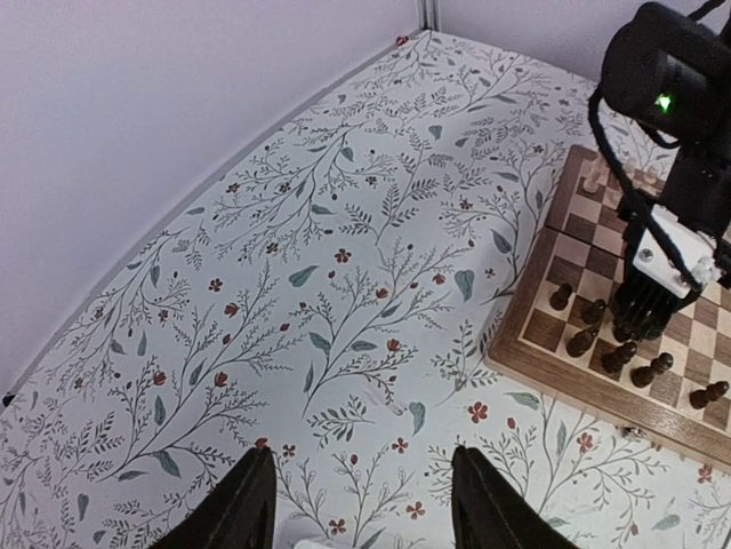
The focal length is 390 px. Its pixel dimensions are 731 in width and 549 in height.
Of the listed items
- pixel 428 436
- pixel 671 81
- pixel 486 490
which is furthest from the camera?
pixel 428 436

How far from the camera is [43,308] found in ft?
1.298

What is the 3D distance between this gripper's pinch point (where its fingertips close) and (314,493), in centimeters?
22.6

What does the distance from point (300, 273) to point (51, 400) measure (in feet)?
1.165

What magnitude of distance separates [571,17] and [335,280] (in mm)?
584

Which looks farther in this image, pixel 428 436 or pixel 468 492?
pixel 428 436

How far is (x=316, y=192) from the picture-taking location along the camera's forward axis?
1.474 feet

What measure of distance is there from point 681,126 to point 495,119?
0.341 meters

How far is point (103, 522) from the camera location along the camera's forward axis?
272 mm

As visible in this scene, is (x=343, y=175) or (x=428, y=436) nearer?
(x=428, y=436)

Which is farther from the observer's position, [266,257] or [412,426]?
[266,257]

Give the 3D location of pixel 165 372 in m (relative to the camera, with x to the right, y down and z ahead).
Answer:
(-0.202, 0.106, 0.355)

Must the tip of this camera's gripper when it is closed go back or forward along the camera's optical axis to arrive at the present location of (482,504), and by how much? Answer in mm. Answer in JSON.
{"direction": "back", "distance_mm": 23}

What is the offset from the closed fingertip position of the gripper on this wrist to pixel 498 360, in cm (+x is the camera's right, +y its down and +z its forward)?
(10.7, 2.1, 19.5)

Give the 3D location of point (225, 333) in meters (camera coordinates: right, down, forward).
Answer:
(-0.136, 0.064, 0.369)

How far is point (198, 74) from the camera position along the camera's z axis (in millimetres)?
427

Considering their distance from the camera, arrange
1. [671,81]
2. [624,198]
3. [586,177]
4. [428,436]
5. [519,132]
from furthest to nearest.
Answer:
[519,132], [586,177], [428,436], [624,198], [671,81]

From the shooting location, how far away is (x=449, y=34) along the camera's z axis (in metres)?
0.694

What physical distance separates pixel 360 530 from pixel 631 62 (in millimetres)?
362

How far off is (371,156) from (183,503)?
433mm

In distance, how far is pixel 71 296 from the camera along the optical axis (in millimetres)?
425

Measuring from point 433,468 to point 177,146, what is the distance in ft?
1.558

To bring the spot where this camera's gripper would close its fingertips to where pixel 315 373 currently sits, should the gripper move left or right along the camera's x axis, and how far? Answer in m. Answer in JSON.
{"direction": "left", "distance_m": 0.041}

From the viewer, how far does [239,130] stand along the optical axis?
0.523 m

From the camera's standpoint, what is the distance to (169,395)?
0.340 meters

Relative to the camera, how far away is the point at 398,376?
0.320 metres

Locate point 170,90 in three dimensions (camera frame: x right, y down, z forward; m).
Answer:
(-0.238, -0.221, 0.410)
